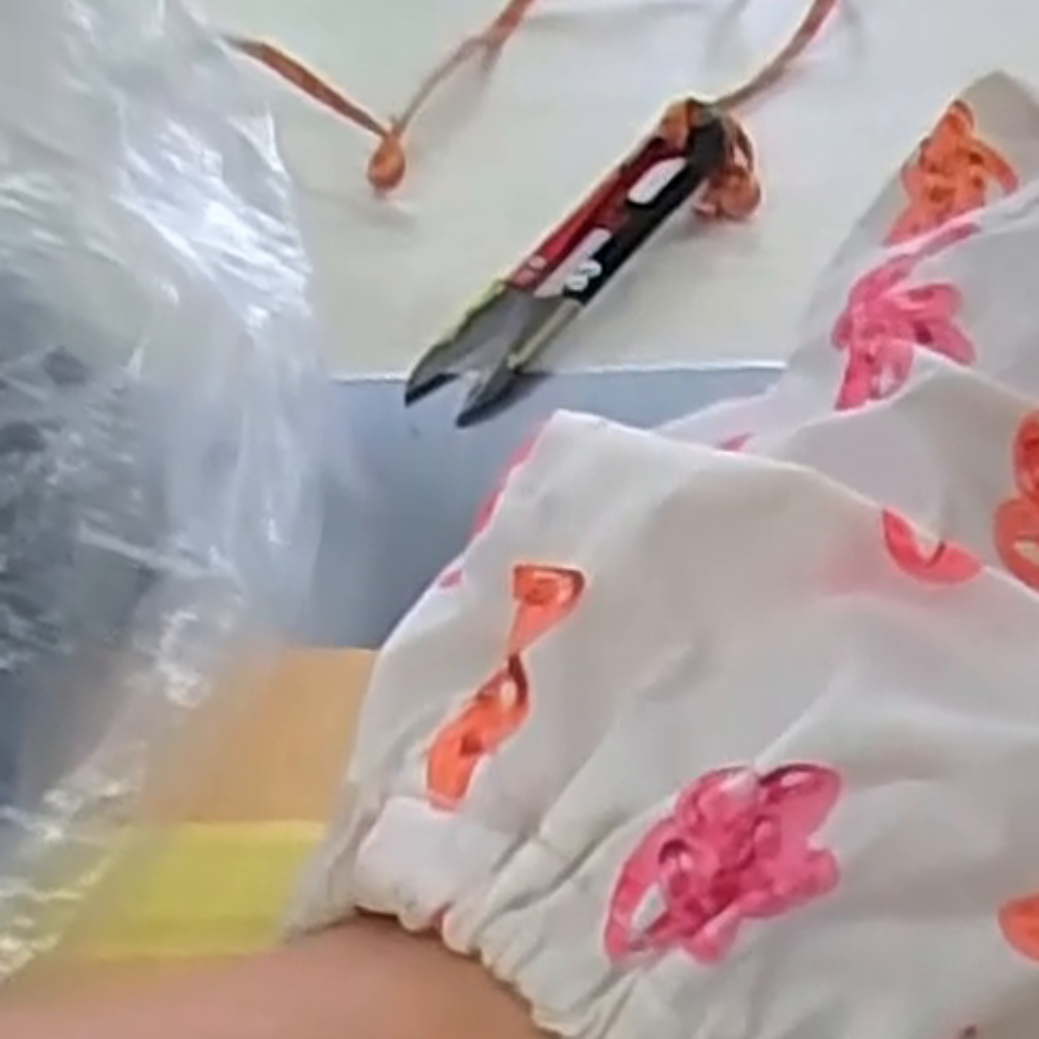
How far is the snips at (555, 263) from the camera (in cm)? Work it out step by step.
Endpoints: (408, 404), (711, 106)
Actual span ~ 9.2 cm
Span in pixels = sqrt((711 - 408)**2 + (404 - 106)**2) = 425 px
Focal length ~ 1650 px
Distance from the camera = focal length * actual span / span in pixels = 1650 * 9.2 / 425 = 35.7 cm
